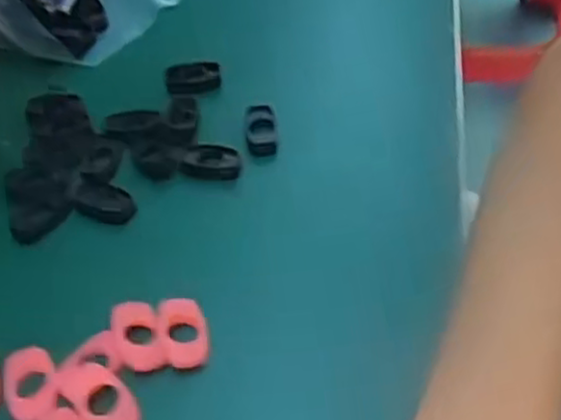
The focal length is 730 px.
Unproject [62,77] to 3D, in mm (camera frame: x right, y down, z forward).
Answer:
(-147, -89, 499)

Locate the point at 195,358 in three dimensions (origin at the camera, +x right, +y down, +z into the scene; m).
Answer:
(-0.034, 0.060, 0.294)

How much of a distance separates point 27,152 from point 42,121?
22mm

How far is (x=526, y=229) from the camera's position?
0.920 feet

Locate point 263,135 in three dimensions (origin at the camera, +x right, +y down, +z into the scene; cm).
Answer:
(-0.9, -3.9, 38.3)

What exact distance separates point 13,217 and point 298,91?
406mm

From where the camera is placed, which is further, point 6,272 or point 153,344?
point 6,272

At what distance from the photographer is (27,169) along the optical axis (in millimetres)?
359

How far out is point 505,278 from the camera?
271mm

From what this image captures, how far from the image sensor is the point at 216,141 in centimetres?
37.9

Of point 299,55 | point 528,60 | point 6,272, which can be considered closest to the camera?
point 6,272

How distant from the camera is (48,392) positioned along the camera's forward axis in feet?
0.953

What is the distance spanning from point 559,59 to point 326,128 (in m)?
0.465

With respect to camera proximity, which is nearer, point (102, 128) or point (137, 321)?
point (137, 321)

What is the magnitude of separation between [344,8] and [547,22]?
1.175 meters

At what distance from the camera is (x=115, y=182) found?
14.28 inches

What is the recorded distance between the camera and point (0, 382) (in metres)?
0.290

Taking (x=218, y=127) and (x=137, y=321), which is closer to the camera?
(x=137, y=321)

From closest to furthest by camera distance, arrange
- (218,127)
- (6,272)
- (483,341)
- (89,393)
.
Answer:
(483,341), (89,393), (6,272), (218,127)

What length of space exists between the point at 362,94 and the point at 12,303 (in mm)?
478

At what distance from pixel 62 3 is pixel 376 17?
0.309m

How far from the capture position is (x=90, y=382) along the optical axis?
28.9 cm

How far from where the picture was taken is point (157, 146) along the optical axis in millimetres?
376
